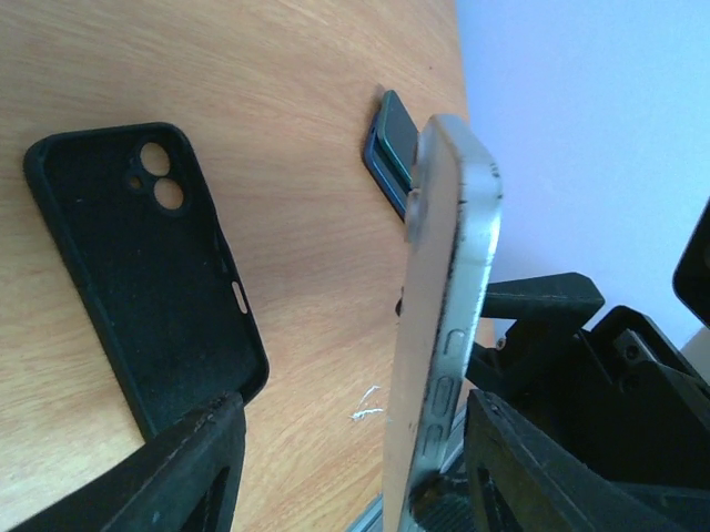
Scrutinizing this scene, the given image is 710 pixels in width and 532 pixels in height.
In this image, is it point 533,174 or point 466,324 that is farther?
point 533,174

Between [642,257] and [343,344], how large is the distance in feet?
1.585

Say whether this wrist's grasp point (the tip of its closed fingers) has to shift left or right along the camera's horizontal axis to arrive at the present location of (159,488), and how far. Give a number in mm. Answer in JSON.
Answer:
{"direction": "left", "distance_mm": 28}

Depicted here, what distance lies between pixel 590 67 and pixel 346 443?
60.0 centimetres

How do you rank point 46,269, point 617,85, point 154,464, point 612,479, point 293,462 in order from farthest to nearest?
point 617,85
point 293,462
point 46,269
point 612,479
point 154,464

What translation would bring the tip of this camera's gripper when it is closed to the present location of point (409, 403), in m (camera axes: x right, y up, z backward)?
(0.013, 0.000, -0.007)

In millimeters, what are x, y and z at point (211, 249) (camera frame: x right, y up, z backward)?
(-75, 7, -234)

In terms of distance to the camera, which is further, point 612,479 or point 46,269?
point 46,269

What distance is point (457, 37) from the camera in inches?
25.24

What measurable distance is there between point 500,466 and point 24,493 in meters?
0.176

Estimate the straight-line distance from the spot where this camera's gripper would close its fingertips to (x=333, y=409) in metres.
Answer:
0.232

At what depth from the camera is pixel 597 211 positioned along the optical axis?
0.612 m

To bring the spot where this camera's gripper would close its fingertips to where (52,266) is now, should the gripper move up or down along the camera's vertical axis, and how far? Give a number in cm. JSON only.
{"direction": "up", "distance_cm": 3.2}

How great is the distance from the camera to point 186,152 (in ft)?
0.720

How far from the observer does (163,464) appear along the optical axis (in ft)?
0.208

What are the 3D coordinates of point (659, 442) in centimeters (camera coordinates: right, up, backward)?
(9.4, -5.5, -13.2)

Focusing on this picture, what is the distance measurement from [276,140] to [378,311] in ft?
0.564

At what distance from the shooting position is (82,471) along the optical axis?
0.575ft

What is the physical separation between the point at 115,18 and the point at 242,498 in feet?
0.839

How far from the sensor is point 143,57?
21.5 cm

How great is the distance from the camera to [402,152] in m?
0.411

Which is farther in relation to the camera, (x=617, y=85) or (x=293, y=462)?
(x=617, y=85)

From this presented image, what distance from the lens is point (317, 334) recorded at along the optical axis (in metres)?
0.308

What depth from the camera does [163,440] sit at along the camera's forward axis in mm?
70

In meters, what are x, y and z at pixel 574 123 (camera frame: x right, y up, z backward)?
(0.320, 0.200, -0.619)

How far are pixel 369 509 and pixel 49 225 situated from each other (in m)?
0.304

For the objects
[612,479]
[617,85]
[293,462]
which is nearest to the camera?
[612,479]
